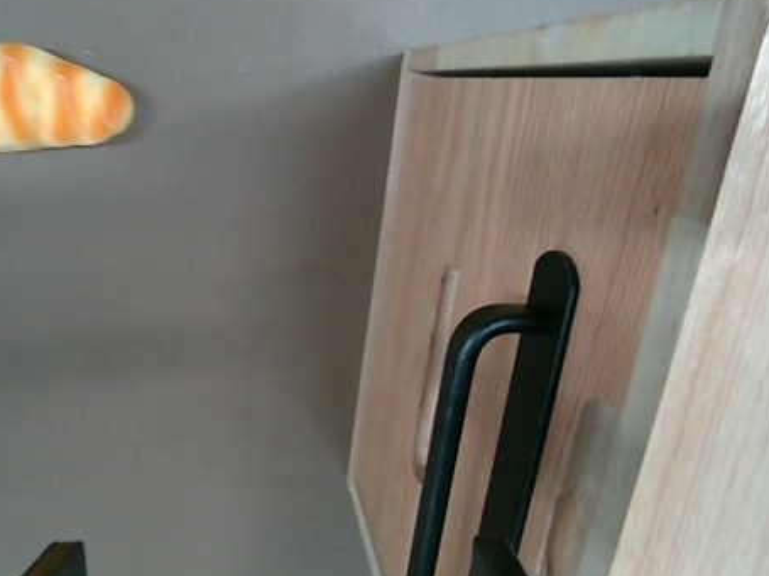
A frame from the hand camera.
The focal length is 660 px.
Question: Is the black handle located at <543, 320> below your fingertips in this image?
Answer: no

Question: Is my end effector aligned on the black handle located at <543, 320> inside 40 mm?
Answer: no

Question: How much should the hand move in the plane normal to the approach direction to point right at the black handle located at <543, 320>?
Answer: 87 mm right, 38 mm up

